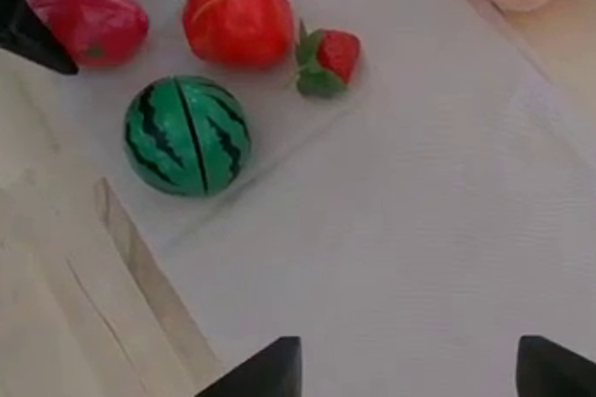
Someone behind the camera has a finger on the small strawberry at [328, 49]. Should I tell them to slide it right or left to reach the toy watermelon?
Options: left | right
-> left
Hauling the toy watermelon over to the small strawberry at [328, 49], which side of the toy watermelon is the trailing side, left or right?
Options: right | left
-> left
